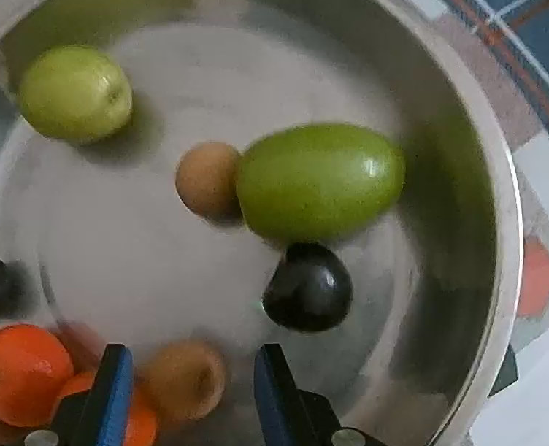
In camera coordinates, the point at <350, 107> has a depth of 6.2 inches.
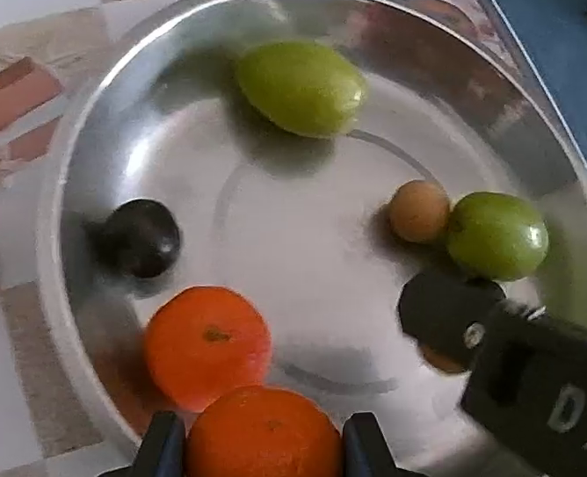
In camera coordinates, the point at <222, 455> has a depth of 4.1 inches.
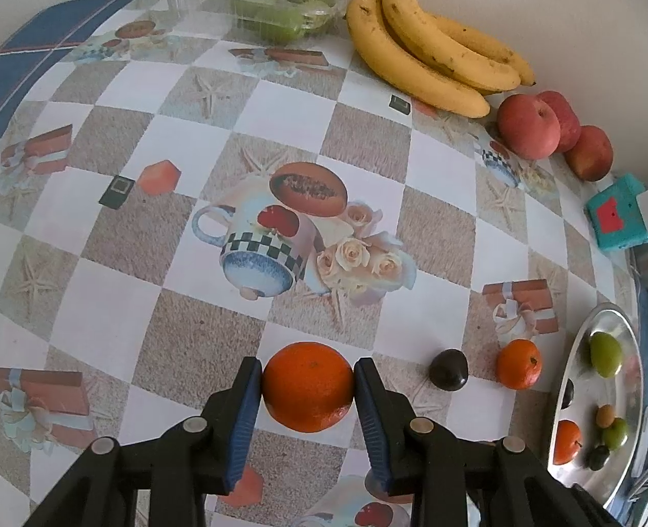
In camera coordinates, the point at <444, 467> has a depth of 2.2 inches.
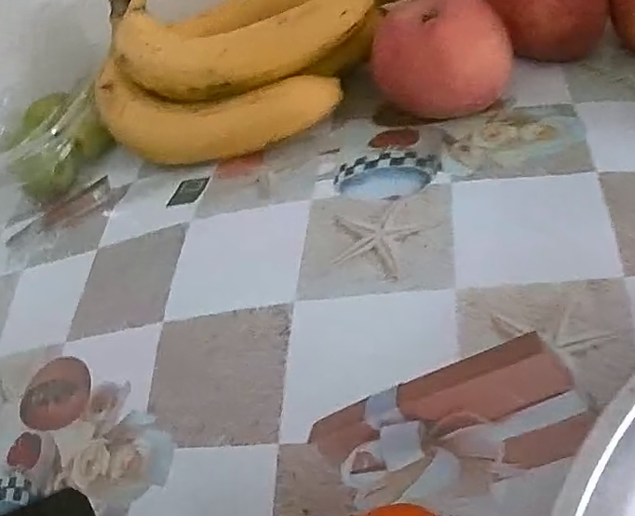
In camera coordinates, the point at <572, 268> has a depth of 8.1 inches.
